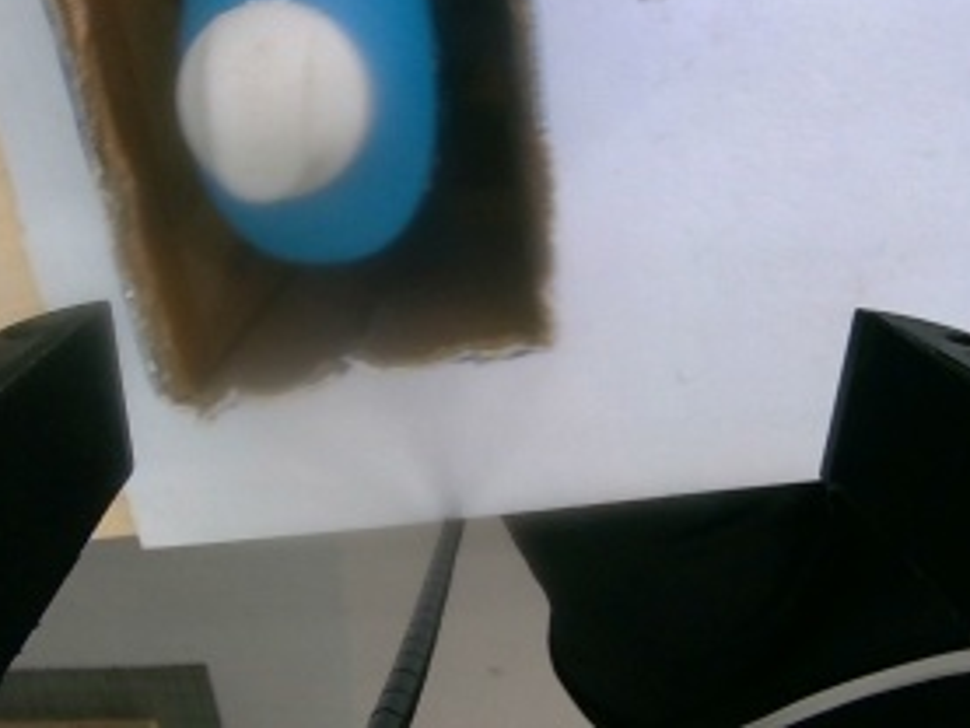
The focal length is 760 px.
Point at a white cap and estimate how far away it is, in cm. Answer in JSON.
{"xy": [271, 75], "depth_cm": 12.1}
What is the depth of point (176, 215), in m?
0.188
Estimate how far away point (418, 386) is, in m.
0.354
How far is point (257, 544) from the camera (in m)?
1.157
